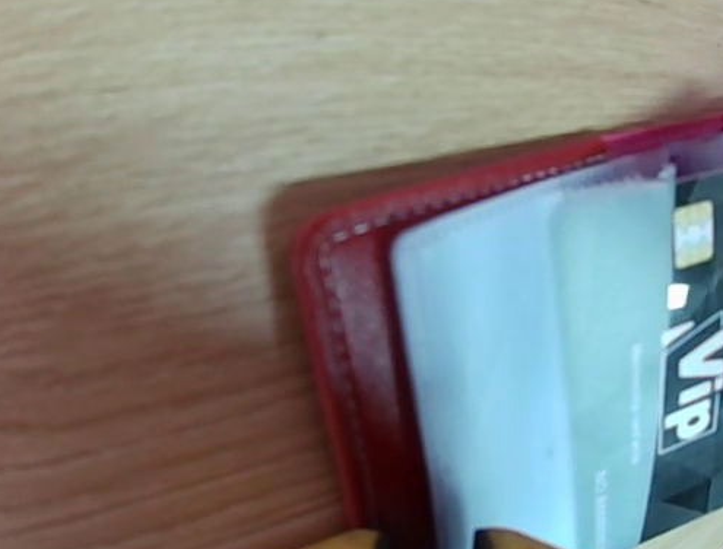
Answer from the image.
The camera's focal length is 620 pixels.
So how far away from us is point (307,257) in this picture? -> 7.7 centimetres or so.
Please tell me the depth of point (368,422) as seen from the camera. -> Approximately 8.4 centimetres.
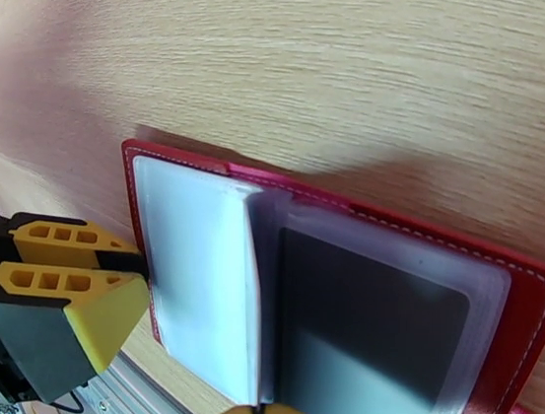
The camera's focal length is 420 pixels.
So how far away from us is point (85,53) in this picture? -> 17.7 centimetres or so.
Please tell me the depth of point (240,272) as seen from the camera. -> Approximately 12.6 centimetres.
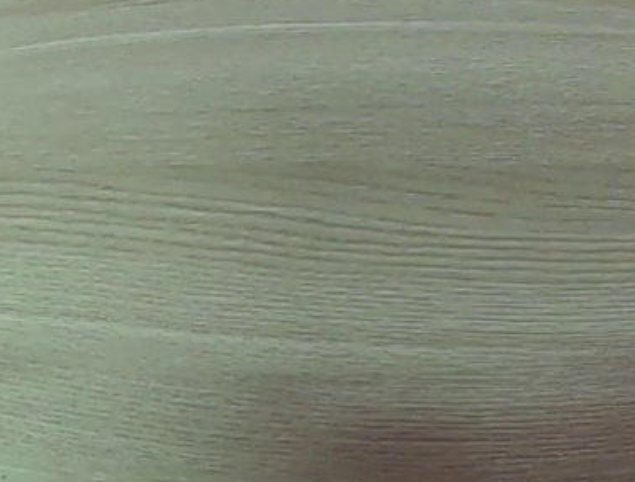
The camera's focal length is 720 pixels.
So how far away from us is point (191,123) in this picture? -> 23.6 centimetres or so.
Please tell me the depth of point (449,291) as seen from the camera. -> Approximately 19.3 centimetres.
